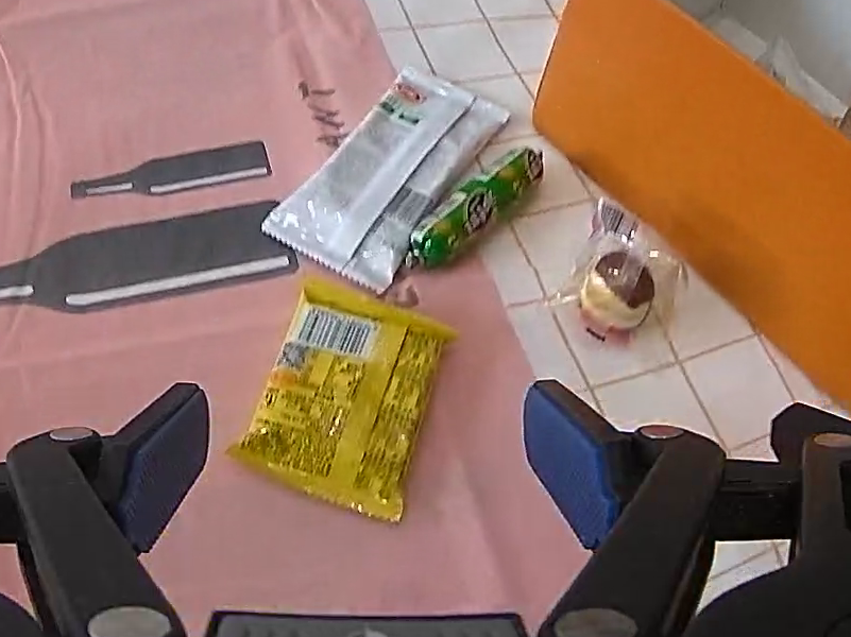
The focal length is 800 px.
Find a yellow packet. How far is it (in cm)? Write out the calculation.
Location: (347, 398)
Edge pixels: (272, 371), (422, 426)
Apparent size = sqrt((422 - 272)^2 + (426 - 371)^2) = 160 px
Actual size ≈ 6.3 cm
Distance from the camera = focal length * actual size / apparent size = 800 * 6.3 / 160 = 31.5 cm
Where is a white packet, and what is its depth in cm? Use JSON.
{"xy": [379, 179], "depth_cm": 37.9}
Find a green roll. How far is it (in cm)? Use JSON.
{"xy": [474, 205], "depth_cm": 36.0}
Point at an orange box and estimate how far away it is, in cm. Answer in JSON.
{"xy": [767, 231], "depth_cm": 32.3}
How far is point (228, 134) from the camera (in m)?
0.406
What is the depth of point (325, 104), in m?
0.426
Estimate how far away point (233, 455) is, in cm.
29.0
